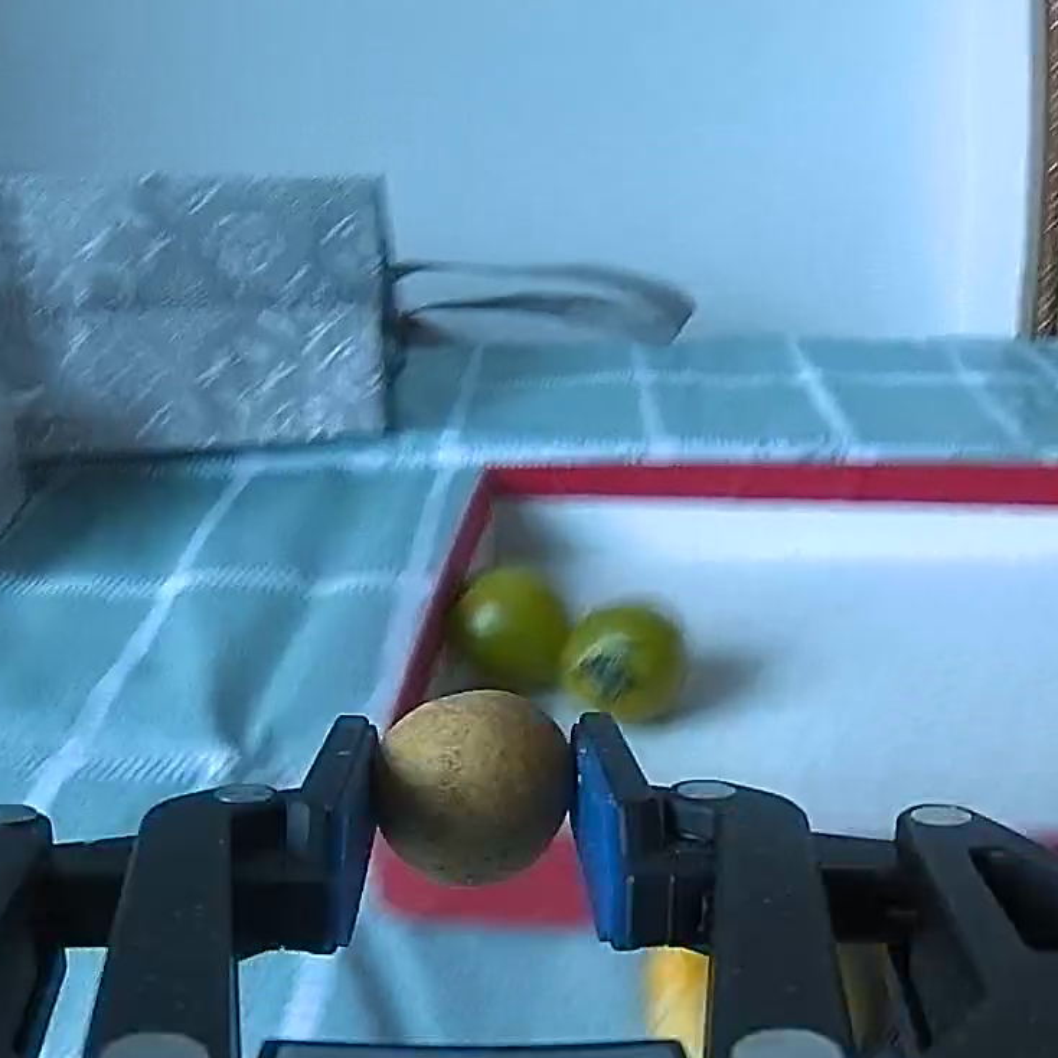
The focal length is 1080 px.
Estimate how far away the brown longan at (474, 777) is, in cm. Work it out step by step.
Physical size ≈ 2.5 cm
Opposite edges: (474, 691), (474, 887)
Size in pixels = 887 - 691 = 196 px
Depth = focal length × physical size / size in pixels = 1080 × 2.5 / 196 = 13.8 cm
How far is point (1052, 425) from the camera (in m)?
0.474
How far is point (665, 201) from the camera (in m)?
0.725
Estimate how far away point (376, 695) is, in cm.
30.9
